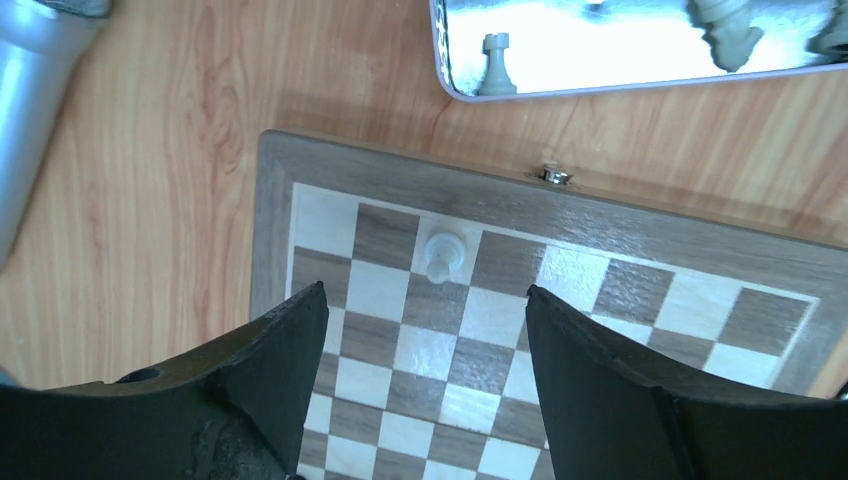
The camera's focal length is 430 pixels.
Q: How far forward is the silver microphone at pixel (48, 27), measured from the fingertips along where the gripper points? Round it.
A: 11 centimeters.
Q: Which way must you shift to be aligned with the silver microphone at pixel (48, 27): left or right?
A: Left.
